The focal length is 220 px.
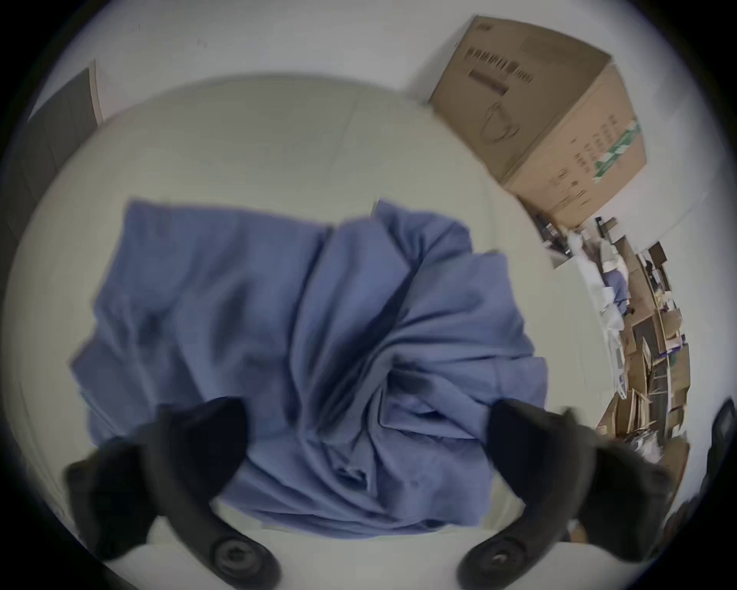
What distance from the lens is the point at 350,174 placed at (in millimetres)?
245

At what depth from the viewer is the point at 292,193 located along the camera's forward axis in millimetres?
205

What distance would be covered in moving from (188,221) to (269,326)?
13.3 cm

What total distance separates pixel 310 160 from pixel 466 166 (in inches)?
13.50

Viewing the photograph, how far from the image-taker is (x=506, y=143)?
15.16 inches

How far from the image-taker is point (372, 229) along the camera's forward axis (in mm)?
167

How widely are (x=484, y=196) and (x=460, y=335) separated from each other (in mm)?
345

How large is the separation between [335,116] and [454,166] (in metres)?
0.251

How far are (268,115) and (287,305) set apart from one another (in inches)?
14.07

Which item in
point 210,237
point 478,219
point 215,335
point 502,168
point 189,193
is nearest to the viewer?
point 215,335

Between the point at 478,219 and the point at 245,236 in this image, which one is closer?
the point at 245,236

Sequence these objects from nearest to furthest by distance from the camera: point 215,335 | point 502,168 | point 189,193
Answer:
1. point 215,335
2. point 189,193
3. point 502,168

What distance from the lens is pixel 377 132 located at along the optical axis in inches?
12.75

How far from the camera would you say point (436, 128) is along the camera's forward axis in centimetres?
45.8

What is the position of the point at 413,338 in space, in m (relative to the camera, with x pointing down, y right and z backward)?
(0.027, 0.028, -0.134)

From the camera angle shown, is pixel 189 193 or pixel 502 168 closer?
pixel 189 193

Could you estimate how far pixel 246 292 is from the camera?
134mm

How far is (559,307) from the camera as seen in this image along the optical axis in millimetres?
315

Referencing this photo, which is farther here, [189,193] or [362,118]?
[362,118]

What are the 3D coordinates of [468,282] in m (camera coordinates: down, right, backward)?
(-0.011, 0.076, -0.157)

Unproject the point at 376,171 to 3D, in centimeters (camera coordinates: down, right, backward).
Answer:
(-16.9, 1.0, -26.5)

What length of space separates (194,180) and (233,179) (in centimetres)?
5.3

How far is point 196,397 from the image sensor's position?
0.103m
